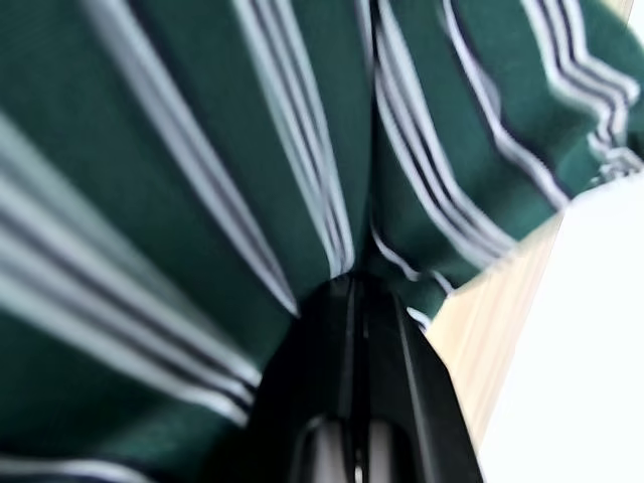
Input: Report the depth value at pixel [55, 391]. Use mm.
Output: The camera is 64 millimetres from pixel [55, 391].
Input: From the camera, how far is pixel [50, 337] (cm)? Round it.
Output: It's about 6 centimetres away.
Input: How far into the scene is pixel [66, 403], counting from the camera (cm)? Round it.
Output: It's roughly 7 centimetres from the lens.
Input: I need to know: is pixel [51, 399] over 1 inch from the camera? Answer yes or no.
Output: yes
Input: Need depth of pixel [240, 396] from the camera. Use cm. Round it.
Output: About 8 centimetres from the camera.
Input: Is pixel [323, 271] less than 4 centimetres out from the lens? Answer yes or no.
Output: no
